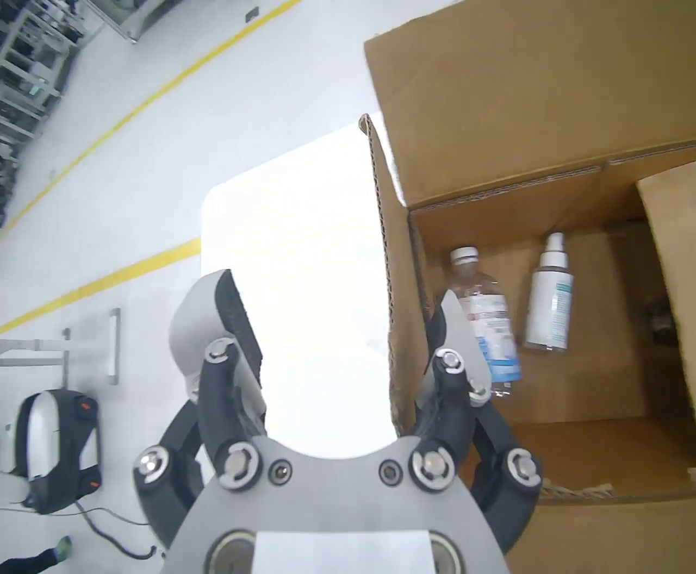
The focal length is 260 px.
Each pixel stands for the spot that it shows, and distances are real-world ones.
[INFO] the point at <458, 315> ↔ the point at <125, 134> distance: 9.5 feet
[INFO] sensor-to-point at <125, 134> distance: 6.5 feet
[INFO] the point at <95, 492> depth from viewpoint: 4.8 feet
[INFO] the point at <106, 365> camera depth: 5.2 feet
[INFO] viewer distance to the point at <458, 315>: 0.4 feet
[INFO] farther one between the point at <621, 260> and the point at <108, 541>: the point at <108, 541>
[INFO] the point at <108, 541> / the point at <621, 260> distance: 8.2 feet
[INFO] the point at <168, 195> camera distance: 5.3 feet
